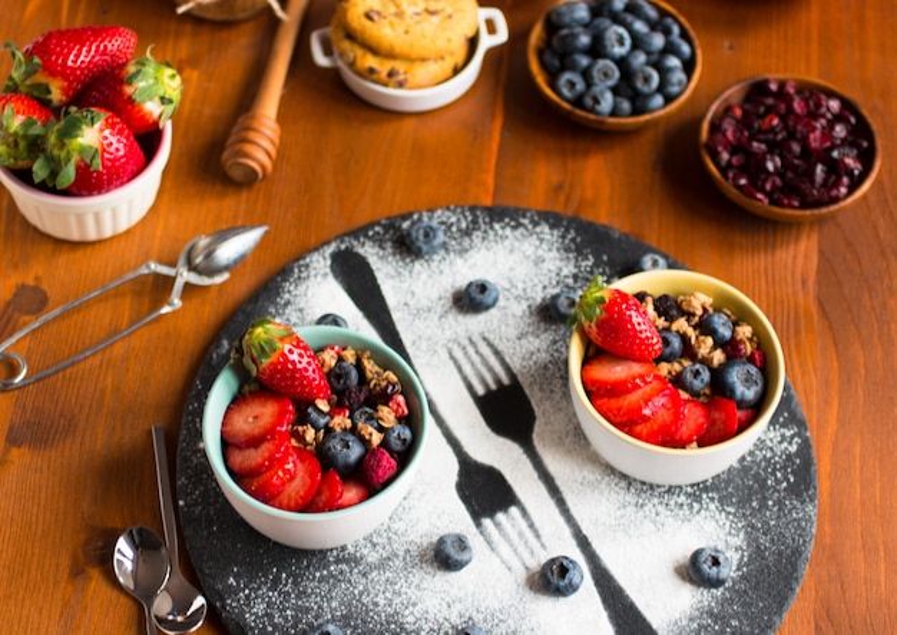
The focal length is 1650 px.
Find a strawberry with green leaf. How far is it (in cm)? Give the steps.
Position in the image: (89, 154)
Endpoints: (32, 168), (139, 145)
Apparent span = √((139 − 32)² + (168 − 145)²) = 109 px
Actual span ≈ 5.0 cm
Distance = focal length × actual span / apparent span = 1650 × 5.0 / 109 = 75.7 cm
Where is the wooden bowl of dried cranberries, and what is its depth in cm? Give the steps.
Position in the image: (788, 148)
Endpoints: (701, 129), (879, 166)
Apparent span = √((879 − 701)² + (166 − 129)²) = 182 px
Actual span ≈ 9.3 cm
Distance = focal length × actual span / apparent span = 1650 × 9.3 / 182 = 84.3 cm
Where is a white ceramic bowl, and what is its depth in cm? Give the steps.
Position in the image: (325, 521)
Endpoints: (242, 518), (414, 374)
Apparent span = √((414 − 242)² + (518 − 374)²) = 224 px
Actual span ≈ 9.7 cm
Distance = focal length × actual span / apparent span = 1650 × 9.7 / 224 = 71.5 cm
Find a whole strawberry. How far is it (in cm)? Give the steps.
Position in the image: (136, 93)
Endpoints: (78, 98), (181, 91)
Apparent span = √((181 − 78)² + (98 − 91)²) = 103 px
Actual span ≈ 4.9 cm
Distance = focal length × actual span / apparent span = 1650 × 4.9 / 103 = 78.5 cm
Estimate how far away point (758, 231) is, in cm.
85.0
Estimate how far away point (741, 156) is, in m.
0.85
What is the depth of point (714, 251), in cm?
84.1
